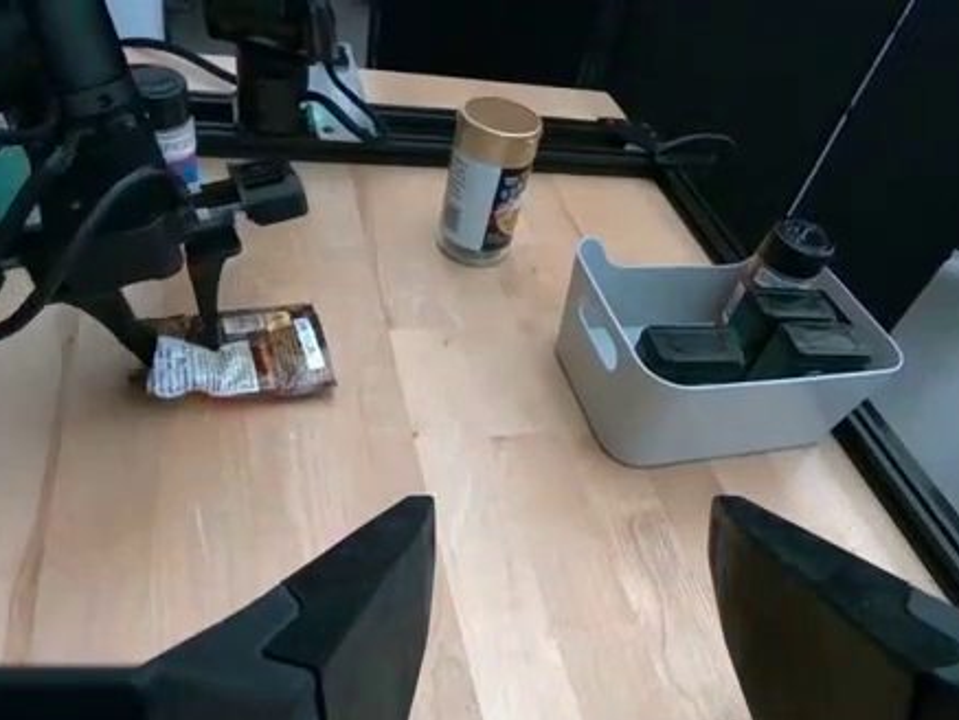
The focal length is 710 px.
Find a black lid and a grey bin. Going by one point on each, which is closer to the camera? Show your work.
Black lid: at (795, 249), depth ≈ 46.5 cm
Grey bin: at (659, 420), depth ≈ 41.5 cm
Compare the depths: 41.5 < 46.5
Answer: grey bin
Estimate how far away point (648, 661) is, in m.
0.36
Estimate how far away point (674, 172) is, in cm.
70.0
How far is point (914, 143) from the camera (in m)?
1.56
